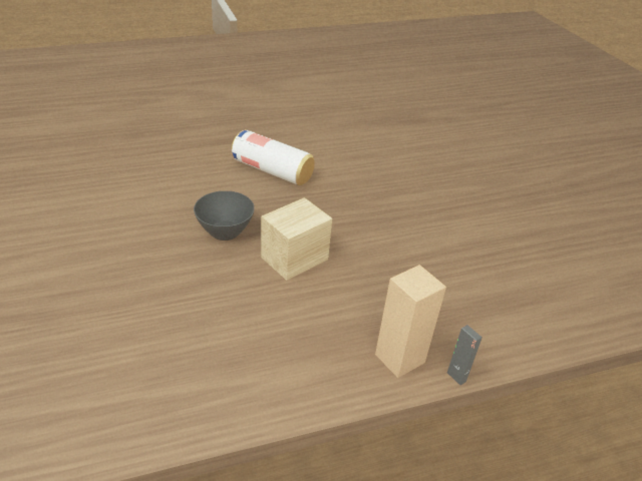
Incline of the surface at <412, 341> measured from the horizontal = 90°
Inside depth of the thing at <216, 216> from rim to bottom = 4.0 cm
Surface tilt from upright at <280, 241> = 1°
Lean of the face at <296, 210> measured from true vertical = 90°
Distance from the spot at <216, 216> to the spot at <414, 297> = 37.3 cm
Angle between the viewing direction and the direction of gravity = 51°
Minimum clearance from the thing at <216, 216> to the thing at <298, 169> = 10.4 cm
